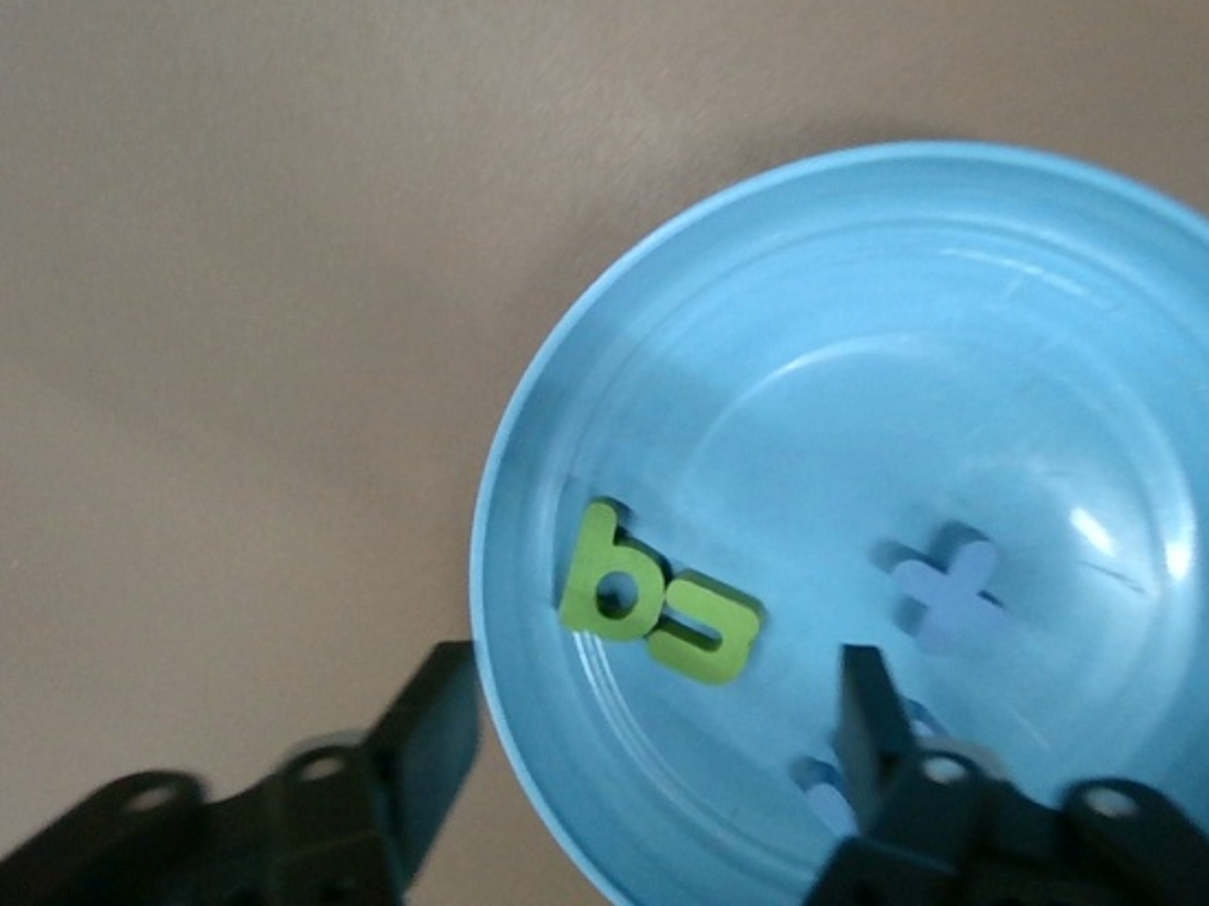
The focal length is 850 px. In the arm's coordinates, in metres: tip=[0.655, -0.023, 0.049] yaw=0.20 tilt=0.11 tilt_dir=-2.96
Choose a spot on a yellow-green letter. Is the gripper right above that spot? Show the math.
Yellow-green letter: at (654, 597)
Spot straight below the gripper: (684, 634)
Gap right in the image ≈ -0.007 m
Gap up in the image ≈ 0.009 m
Image right, in the arm's axes = (cos(yaw), sin(yaw)) = (cos(0.20), sin(0.20)) = (0.980, 0.199)
Image up, in the arm's axes = (-sin(yaw), cos(yaw)) = (-0.199, 0.980)
Move = gap right × image right + gap up × image up = -0.007 × (0.980, 0.199) + 0.009 × (-0.199, 0.980) = (-0.009, 0.007) m
Target = tip + move = (0.655, -0.023) + (-0.009, 0.007) = (0.646, -0.016) m
Distance to move = √((-0.009)² + 0.007²) = 0.011 m
Lined up (within 0.02 m)? 0.011 < 0.02, so yes
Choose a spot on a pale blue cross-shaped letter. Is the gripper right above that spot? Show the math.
Pale blue cross-shaped letter: at (948, 589)
Spot straight below the gripper: (684, 634)
Gap right in the image ≈ 0.062 m
Gap up in the image ≈ 0.012 m
Image right, in the arm's axes = (cos(yaw), sin(yaw)) = (cos(0.20), sin(0.20)) = (0.980, 0.199)
Image up, in the arm's axes = (-sin(yaw), cos(yaw)) = (-0.199, 0.980)
Move = gap right × image right + gap up × image up = 0.062 × (0.980, 0.199) + 0.012 × (-0.199, 0.980) = (0.058, 0.024) m
Target = tip + move = (0.655, -0.023) + (0.058, 0.024) = (0.713, 0.001) m
Distance to move = √(0.058² + 0.024²) = 0.063 m
Lined up (within 0.02 m)? 0.063 ≥ 0.02, so no
